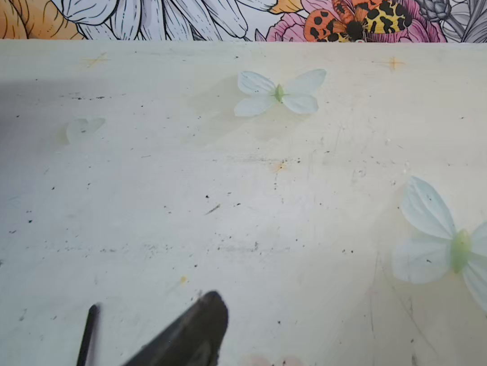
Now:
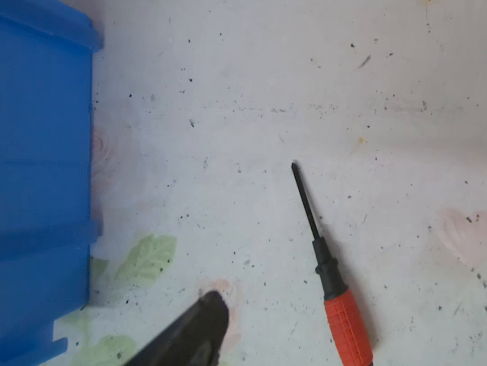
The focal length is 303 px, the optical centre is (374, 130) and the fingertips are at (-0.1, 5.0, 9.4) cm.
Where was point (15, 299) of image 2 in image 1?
out of view
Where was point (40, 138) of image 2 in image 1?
out of view
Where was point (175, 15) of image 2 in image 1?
[54, 168]
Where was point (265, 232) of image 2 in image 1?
out of view
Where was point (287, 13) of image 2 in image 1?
[160, 171]
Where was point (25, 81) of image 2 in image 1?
out of view
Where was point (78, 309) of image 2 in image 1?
out of view
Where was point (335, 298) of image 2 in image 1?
out of view
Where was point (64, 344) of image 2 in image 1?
out of view
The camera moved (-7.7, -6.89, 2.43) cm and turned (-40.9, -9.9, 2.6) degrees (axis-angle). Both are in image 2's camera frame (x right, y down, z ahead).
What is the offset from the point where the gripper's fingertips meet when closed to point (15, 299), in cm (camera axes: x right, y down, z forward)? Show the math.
In image 1: out of view, so can't triangulate
Depth by eye: about 17.4 cm
Right of the camera: about -20.7 cm
Down from the camera: about 9.1 cm
Offset = (right, down, depth) - fingertips = (-20.7, 9.1, 17.4) - (-0.1, 5.0, 9.4) = (-20.6, 4.1, 8.0) cm
Between the fingers? no
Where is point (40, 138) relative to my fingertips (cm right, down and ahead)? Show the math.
In image 1: out of view, so can't triangulate
Depth by eye: about 19.6 cm
Right of the camera = (x - centre x) * depth / focal length = (40 - 374) * 19.6 / 303 = -21.6 cm
Down from the camera = (y - centre y) * depth / focal length = (138 - 130) * 19.6 / 303 = 0.5 cm
Offset = (right, down, depth) - fingertips = (-21.6, 0.5, 19.6) - (-0.1, 5.0, 9.4) = (-21.5, -4.5, 10.2) cm
Between the fingers? no
